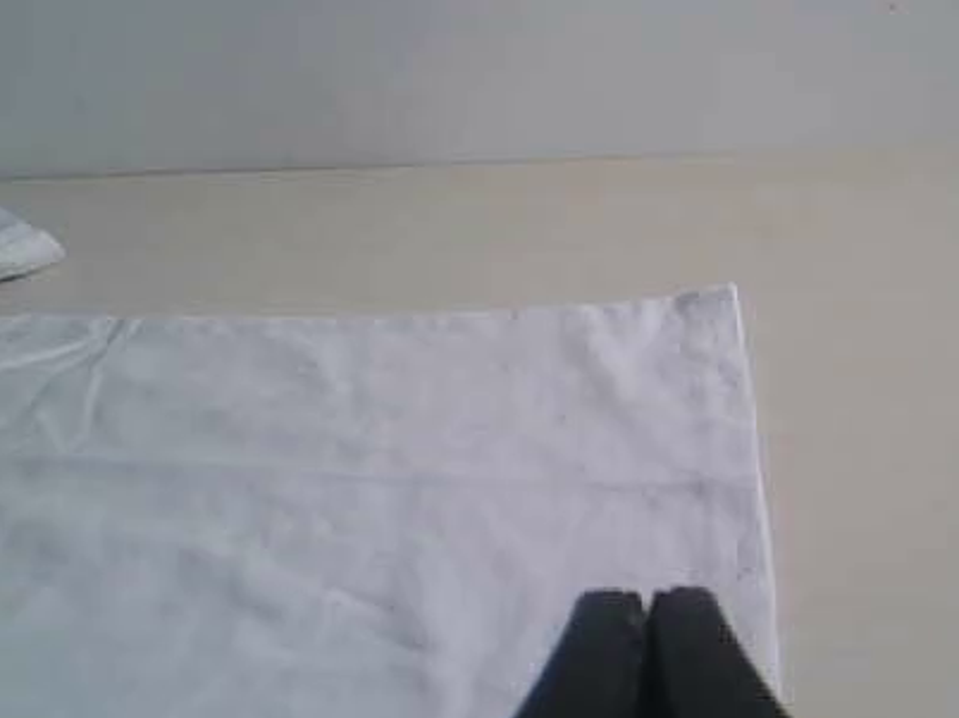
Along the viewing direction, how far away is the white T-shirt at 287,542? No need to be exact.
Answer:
16 inches
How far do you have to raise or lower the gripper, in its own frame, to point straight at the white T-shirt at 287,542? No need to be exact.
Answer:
down 5 inches
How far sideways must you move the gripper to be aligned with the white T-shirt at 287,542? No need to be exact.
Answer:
left 5 inches
